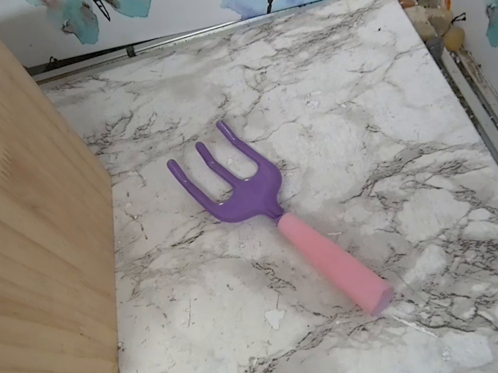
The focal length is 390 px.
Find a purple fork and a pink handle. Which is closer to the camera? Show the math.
Purple fork: pixel (253, 199), depth ≈ 34.3 cm
Pink handle: pixel (373, 294), depth ≈ 27.8 cm
Compare the depths: 27.8 < 34.3
Answer: pink handle
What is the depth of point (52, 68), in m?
0.489
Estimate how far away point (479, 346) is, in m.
0.276
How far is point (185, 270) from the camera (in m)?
0.331
